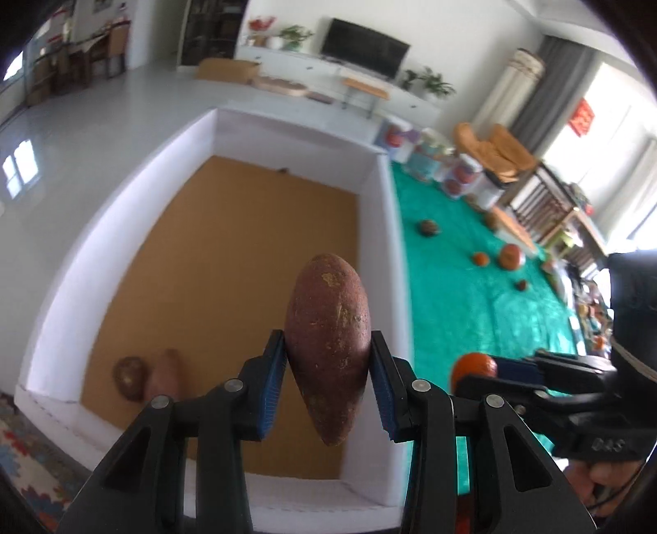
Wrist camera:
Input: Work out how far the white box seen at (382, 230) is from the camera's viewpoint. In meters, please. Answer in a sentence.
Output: From the lens, the white box seen at (382, 230) is about 0.292 m away.
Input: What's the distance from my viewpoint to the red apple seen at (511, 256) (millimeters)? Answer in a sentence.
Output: Relative to the camera, the red apple seen at (511, 256) sits at a depth of 468 mm.
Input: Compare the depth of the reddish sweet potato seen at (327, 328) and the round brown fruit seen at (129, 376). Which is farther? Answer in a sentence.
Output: When the reddish sweet potato seen at (327, 328) and the round brown fruit seen at (129, 376) are compared by camera distance, the farther is the round brown fruit.
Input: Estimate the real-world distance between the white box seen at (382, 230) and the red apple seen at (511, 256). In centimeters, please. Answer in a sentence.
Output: A straight line from the white box seen at (382, 230) to the red apple seen at (511, 256) would be 40.2 cm long.
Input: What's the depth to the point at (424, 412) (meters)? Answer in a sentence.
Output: Along the camera's viewing axis, the point at (424, 412) is 0.064 m out.
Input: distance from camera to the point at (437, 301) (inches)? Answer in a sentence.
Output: The range from the camera to the point at (437, 301) is 14.8 in.
